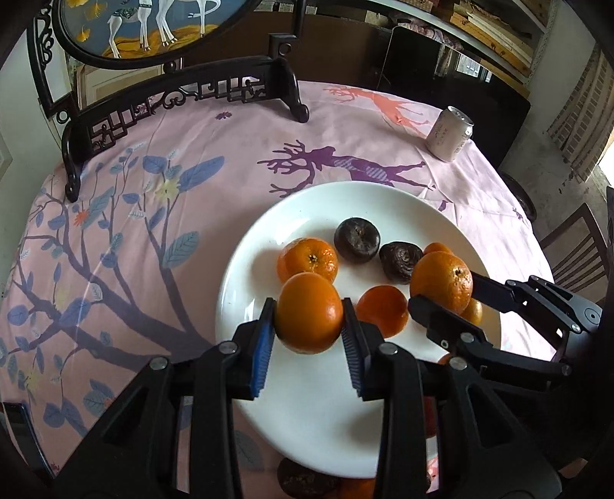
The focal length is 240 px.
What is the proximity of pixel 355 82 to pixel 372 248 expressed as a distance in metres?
0.974

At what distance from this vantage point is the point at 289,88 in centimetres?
30.9

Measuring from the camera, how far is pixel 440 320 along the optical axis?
0.109m

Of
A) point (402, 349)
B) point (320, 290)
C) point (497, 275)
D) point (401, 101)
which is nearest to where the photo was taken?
point (402, 349)

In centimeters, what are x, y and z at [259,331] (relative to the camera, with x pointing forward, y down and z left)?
(9.0, 3.6, 2.0)

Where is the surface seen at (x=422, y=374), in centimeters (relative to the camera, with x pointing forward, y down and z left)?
(6.8, 4.7, -4.1)

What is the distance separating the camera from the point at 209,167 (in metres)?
0.246

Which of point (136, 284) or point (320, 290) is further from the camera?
point (136, 284)

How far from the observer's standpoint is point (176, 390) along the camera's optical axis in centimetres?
6.2

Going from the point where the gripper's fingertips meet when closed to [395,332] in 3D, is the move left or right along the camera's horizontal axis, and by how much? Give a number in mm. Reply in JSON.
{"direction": "right", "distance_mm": 65}

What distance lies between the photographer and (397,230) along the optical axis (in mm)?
228

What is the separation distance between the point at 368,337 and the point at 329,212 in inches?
5.62

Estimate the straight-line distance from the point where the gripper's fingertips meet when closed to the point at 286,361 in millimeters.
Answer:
58

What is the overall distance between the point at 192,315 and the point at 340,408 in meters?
0.135

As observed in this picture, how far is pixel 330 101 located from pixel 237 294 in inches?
15.43

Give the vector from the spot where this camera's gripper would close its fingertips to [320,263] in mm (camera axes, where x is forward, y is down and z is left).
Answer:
(33, -21, -9)

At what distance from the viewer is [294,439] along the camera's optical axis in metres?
0.110

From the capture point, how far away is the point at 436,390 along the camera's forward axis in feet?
0.206

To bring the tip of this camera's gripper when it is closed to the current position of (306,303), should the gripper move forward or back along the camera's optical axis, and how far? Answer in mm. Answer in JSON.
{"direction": "back", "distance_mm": 29}

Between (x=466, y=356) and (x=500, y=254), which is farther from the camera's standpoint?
(x=500, y=254)

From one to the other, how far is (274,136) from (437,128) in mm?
268

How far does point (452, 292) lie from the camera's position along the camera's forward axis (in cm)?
11.8

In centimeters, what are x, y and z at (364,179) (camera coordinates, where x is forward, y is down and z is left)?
(27.1, -7.7, -6.8)

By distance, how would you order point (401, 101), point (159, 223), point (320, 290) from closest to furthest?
point (320, 290)
point (159, 223)
point (401, 101)

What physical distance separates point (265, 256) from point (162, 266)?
3.85 inches

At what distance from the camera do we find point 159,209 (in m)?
0.210

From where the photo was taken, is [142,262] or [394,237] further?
[394,237]
